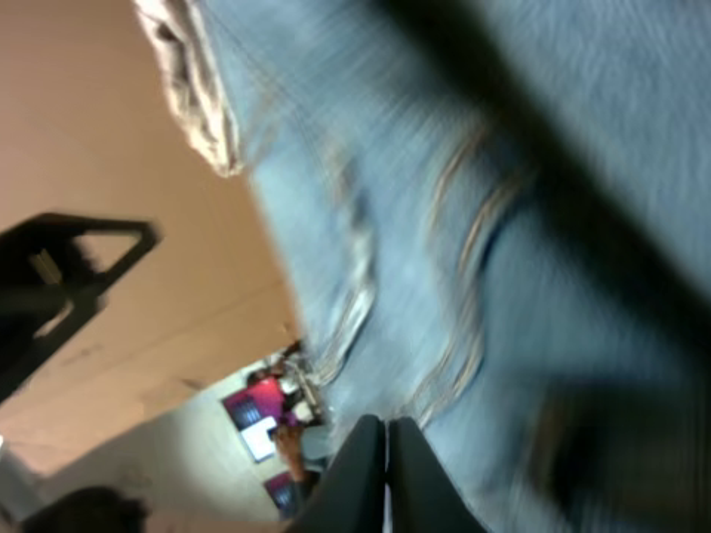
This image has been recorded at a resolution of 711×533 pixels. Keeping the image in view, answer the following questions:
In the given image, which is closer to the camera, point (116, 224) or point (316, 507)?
point (316, 507)

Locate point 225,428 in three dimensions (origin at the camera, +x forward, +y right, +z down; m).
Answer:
(3.620, -0.952, 1.201)

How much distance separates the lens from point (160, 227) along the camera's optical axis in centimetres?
97.5

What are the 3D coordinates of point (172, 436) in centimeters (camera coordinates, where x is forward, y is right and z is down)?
(353.0, -130.7, 121.9)

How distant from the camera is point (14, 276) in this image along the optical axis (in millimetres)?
306

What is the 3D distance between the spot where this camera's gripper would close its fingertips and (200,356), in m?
1.062

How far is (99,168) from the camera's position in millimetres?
908

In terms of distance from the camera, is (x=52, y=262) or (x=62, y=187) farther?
(x=62, y=187)

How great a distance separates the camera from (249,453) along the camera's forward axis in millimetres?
3663

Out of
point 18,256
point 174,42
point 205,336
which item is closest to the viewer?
point 18,256

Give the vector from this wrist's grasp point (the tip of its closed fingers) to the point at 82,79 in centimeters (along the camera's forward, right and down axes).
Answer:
(76.0, -47.7, -35.9)

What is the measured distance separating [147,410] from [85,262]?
2.847 ft

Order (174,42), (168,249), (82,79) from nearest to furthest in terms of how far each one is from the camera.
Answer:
1. (174,42)
2. (82,79)
3. (168,249)

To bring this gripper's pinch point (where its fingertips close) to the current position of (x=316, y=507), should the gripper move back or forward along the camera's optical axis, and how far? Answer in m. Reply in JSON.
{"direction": "back", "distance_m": 0.035}

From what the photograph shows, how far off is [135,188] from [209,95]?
387 millimetres

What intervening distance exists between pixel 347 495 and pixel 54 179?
3.316 feet

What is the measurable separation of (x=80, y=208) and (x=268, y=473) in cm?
326.7

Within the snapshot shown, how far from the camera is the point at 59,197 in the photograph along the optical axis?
35.77 inches

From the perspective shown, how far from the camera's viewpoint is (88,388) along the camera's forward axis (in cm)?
104.1

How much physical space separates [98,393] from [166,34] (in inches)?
30.71

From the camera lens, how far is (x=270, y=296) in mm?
1084

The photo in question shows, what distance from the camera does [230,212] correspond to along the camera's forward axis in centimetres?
99.8

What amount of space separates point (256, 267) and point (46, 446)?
0.585m

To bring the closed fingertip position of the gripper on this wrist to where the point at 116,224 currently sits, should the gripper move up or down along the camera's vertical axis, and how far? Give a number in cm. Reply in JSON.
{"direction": "up", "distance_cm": 6.2}

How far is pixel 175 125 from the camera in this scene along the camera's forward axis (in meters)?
0.917

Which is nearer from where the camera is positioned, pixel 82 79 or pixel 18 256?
pixel 18 256

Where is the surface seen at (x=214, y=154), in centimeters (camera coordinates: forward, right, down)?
(71.4, -20.5, -16.4)
